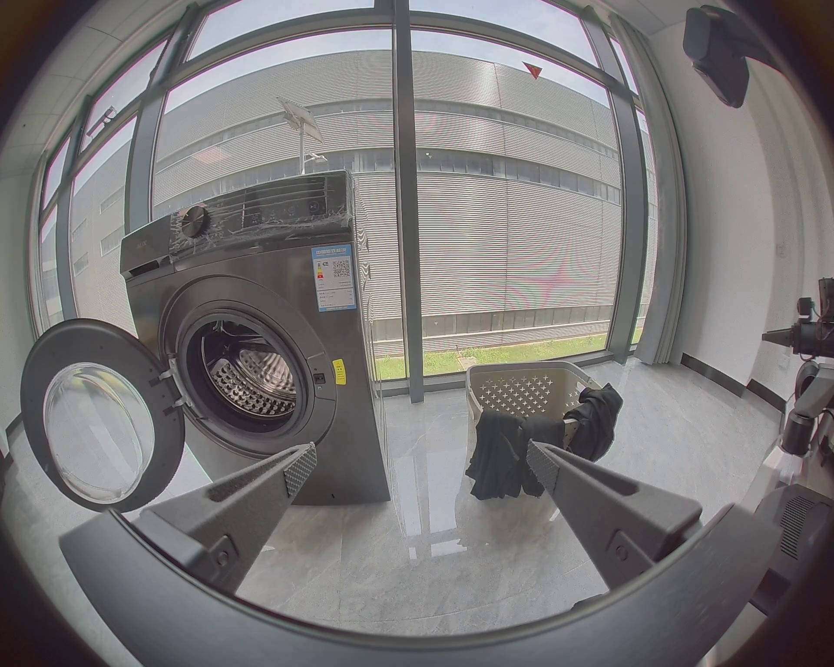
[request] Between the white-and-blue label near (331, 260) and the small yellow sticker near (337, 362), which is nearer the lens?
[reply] The white-and-blue label.
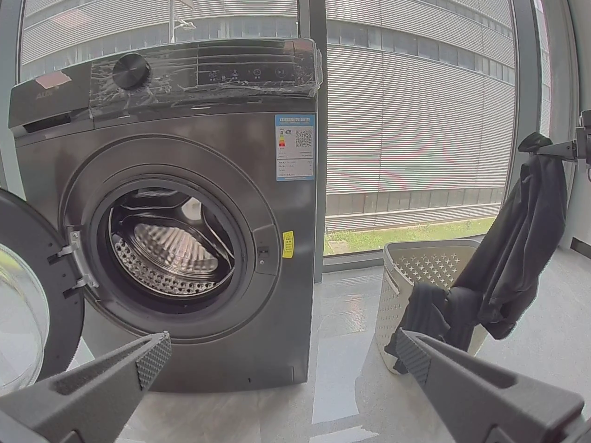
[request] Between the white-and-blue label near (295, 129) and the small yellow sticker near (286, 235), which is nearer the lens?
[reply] The white-and-blue label.
